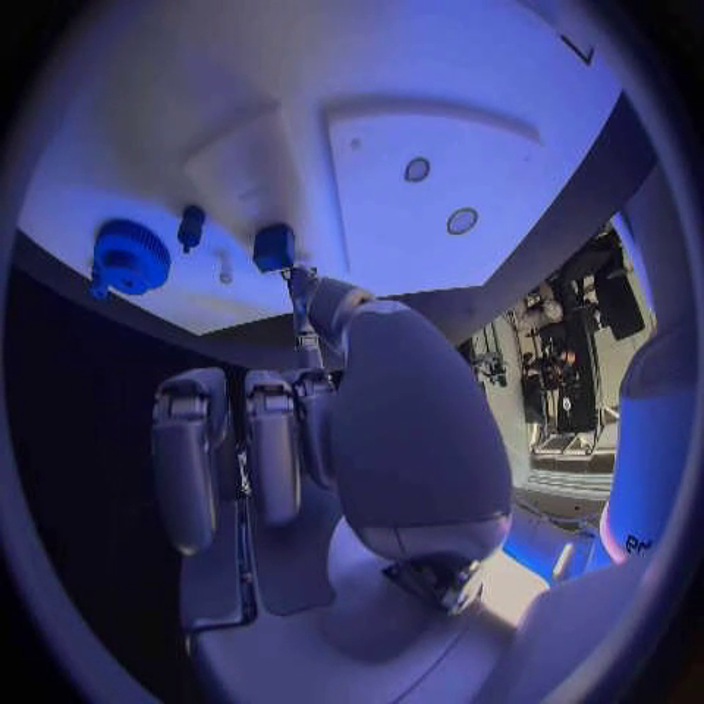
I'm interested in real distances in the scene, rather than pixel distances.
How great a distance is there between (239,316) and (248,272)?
8.6 centimetres

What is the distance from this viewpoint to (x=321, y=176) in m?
0.082

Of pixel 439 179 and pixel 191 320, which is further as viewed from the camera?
pixel 191 320

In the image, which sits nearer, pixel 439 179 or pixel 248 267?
pixel 439 179

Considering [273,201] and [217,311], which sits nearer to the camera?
[273,201]

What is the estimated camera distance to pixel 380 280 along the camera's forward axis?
17.7cm

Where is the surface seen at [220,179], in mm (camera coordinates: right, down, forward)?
(-61, -66, 69)

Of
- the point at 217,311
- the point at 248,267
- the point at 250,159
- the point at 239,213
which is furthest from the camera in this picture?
the point at 217,311

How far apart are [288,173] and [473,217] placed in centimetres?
11.6

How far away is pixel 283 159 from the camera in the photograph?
7.0 cm

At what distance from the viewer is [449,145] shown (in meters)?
0.064

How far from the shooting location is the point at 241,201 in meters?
0.083

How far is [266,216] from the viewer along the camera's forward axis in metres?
0.096

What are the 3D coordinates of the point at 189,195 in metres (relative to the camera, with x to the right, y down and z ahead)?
(-0.084, -0.066, 0.072)

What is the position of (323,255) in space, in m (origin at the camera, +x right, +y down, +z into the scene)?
(-0.018, -0.055, 0.136)

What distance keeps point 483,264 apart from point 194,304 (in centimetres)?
29.6

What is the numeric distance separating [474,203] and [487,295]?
183mm

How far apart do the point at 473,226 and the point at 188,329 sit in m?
0.326

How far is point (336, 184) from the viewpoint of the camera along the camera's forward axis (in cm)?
8.5

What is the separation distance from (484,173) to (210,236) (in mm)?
165

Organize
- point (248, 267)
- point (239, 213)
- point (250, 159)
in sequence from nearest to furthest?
point (250, 159)
point (239, 213)
point (248, 267)

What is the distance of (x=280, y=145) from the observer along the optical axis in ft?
0.210

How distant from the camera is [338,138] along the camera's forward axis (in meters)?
0.064
